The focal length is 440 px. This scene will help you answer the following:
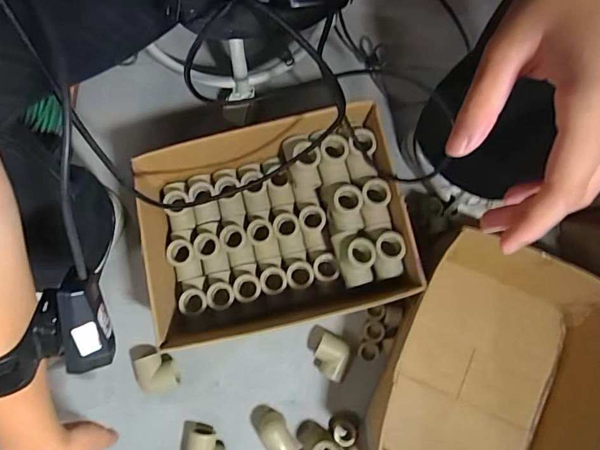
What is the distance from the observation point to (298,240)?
1.893 ft

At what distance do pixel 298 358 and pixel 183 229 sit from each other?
229 mm

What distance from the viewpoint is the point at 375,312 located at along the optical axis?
0.577 meters

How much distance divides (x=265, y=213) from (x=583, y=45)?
44.1 centimetres

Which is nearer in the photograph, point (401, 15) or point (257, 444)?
point (257, 444)

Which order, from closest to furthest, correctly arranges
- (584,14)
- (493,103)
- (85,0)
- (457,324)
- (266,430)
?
1. (584,14)
2. (493,103)
3. (85,0)
4. (266,430)
5. (457,324)

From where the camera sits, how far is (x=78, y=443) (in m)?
0.350

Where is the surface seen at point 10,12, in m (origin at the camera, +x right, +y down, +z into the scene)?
(-0.171, -0.126, 0.248)

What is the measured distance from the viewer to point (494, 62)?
0.637ft

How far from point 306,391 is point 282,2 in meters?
0.459

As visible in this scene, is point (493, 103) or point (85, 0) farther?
point (85, 0)

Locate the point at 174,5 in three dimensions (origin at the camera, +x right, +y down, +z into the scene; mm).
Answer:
(-97, -168, 328)

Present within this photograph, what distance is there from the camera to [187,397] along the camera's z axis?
565 mm

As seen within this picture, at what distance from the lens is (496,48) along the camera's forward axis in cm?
19.4

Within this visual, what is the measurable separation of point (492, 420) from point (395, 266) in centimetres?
22.7

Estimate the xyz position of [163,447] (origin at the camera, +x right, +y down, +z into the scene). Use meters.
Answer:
(-0.176, 0.287, 0.552)

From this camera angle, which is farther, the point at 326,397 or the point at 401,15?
the point at 401,15

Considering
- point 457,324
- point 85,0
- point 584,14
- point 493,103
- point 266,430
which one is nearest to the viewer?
point 584,14

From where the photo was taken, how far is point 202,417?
0.560m

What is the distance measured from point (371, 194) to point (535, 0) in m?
0.348

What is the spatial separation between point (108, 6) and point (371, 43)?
1.425ft

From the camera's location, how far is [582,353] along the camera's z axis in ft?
1.736

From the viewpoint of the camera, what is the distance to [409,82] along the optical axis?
2.065 ft
